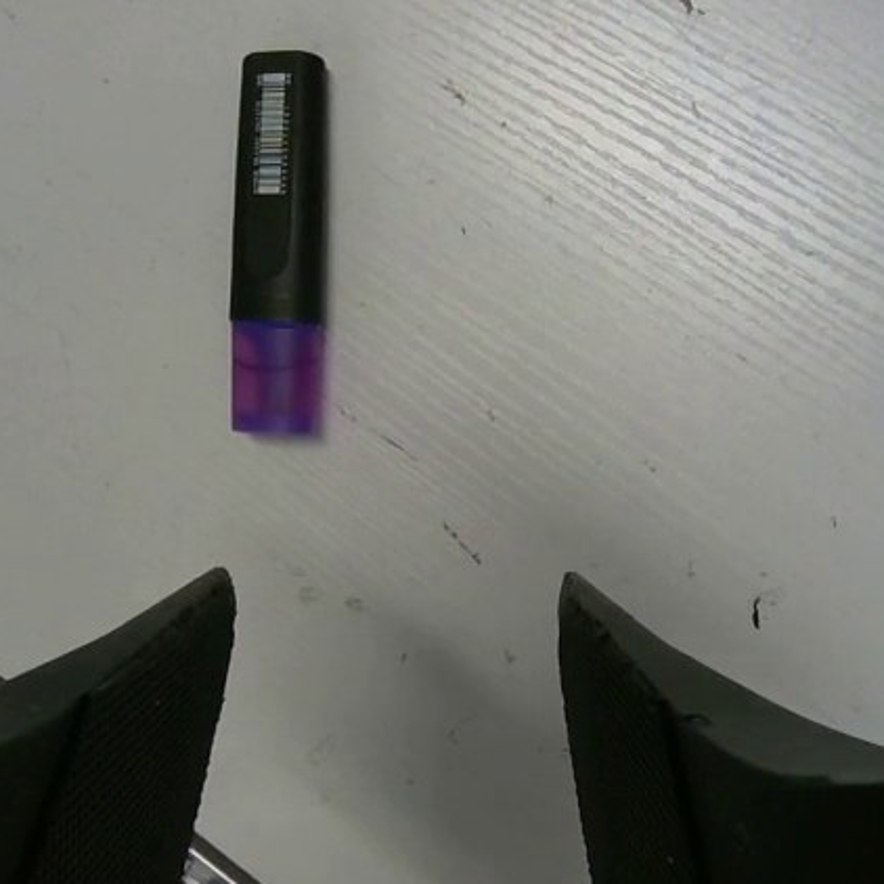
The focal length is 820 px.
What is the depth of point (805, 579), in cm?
22.2
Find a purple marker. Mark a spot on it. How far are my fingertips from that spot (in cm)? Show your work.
Where the fingertips would meet: pixel (392, 590), depth ≈ 14.9 cm
Purple marker: pixel (285, 120), depth ≈ 22.3 cm
Forward = object depth - fingertip depth = 22.3 - 14.9 = 7.4 cm
Right of the fingertips ≈ -3.2 cm
Down from the fingertips ≈ -12.0 cm
Distance = sqrt(forward^2 + right^2 + down^2) = sqrt(7.4^2 + (-3.2)^2 + (-12.0)^2) = 14.5 cm
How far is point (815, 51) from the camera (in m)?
0.200
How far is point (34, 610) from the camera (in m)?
0.287
